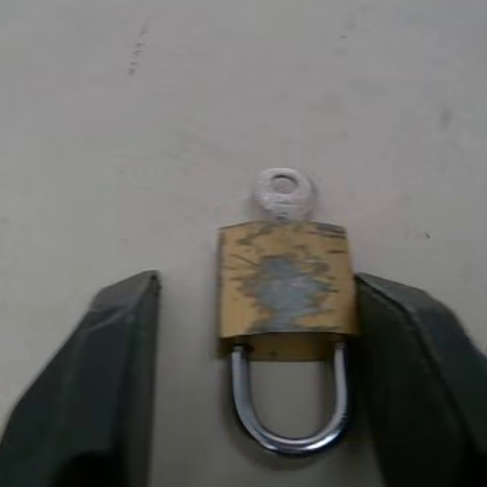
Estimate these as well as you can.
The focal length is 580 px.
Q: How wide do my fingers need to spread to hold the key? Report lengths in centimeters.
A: 1.3 centimeters
